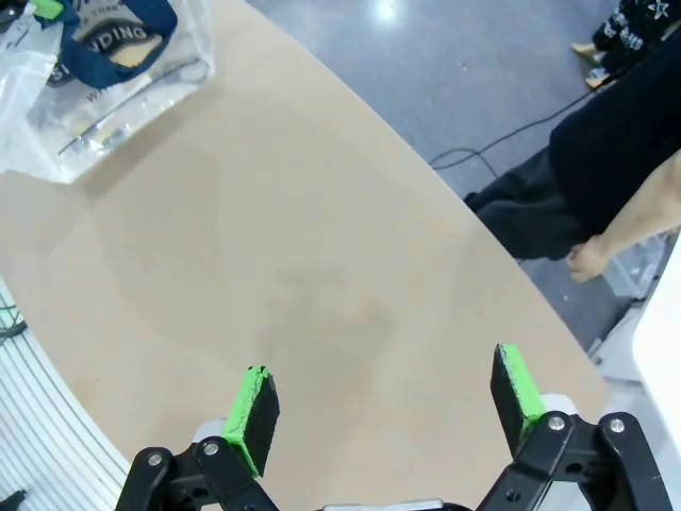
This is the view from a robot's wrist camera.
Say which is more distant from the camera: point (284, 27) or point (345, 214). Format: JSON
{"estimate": "point (284, 27)"}
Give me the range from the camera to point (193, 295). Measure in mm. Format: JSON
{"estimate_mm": 466}
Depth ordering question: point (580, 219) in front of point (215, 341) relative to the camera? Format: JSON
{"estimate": false}
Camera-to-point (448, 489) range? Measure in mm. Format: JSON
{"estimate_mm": 471}
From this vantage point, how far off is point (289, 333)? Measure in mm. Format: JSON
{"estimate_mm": 477}
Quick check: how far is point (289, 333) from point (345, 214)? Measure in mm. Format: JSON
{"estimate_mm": 172}
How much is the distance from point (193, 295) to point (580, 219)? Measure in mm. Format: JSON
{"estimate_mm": 715}
